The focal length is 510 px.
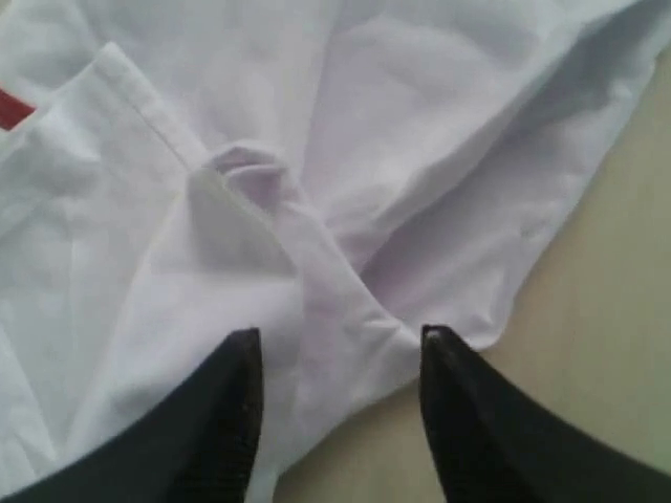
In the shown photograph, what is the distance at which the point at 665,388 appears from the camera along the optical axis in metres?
0.14

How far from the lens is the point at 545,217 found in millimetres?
147

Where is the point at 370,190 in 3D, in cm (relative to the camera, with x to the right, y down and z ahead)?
(1.1, -1.2, 15.8)

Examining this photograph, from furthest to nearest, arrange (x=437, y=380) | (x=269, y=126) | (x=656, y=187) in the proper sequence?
(x=269, y=126), (x=656, y=187), (x=437, y=380)

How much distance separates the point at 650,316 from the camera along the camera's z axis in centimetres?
14.0

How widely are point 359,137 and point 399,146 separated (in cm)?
1.4

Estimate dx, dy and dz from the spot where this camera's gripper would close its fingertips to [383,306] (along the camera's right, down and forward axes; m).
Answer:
(0.014, -0.008, 0.039)

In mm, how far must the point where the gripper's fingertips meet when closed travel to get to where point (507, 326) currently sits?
61

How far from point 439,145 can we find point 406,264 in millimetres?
37

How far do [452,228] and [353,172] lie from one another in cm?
3.5

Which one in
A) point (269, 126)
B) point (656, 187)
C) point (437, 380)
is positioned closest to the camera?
point (437, 380)

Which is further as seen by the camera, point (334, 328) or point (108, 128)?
point (108, 128)

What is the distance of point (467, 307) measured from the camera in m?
0.15

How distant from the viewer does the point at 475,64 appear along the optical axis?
152mm

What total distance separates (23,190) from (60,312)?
50mm

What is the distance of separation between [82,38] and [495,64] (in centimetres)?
15.7

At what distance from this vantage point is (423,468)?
15.7 centimetres

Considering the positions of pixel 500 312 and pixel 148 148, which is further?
pixel 148 148

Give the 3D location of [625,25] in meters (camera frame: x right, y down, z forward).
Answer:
(0.077, -0.053, 0.137)

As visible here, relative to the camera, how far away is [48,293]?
20.5 centimetres

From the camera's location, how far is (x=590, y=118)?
0.474 feet

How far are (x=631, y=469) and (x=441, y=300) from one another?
9.2 centimetres

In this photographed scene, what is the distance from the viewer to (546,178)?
148 mm

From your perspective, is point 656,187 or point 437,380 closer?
point 437,380

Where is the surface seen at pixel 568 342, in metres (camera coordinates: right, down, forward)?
(0.067, 0.032, 0.148)

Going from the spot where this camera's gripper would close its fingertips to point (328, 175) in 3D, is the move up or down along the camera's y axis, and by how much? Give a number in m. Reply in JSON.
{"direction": "up", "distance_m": 0.049}

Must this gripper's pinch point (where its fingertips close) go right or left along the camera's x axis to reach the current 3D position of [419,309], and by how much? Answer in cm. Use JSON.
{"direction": "right", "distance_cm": 2.5}
